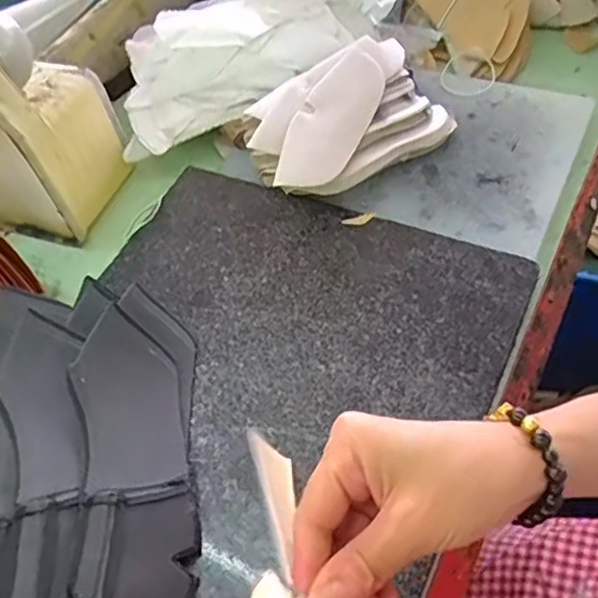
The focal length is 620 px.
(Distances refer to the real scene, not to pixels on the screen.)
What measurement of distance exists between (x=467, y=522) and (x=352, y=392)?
0.624 feet

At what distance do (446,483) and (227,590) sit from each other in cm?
19.2

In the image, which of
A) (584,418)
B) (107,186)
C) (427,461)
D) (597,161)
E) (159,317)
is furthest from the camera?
(107,186)

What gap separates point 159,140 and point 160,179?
0.147ft

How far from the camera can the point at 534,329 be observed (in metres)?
0.48

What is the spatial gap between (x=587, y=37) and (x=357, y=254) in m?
0.38

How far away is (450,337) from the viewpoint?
0.45 m

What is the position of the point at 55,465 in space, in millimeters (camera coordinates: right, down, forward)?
(-149, 102, 381)

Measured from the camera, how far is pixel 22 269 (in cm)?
53.9

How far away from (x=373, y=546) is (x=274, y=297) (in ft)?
0.88

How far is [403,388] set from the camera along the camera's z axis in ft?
1.43

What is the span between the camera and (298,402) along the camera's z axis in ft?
1.45

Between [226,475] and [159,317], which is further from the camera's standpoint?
[159,317]

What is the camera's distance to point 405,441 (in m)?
0.26

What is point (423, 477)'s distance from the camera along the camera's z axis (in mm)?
251

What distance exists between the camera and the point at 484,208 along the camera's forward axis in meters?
0.52

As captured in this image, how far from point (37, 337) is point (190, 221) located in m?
0.18

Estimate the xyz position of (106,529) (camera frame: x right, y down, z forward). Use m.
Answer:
(-0.113, 0.135, 0.365)

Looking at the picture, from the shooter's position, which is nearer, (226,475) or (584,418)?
(584,418)

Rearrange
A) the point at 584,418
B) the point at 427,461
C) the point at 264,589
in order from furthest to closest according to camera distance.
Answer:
1. the point at 584,418
2. the point at 427,461
3. the point at 264,589

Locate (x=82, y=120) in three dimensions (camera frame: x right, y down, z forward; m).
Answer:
(-0.196, -0.162, 0.566)

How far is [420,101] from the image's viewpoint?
56.5 centimetres

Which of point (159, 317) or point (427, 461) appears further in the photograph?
point (159, 317)
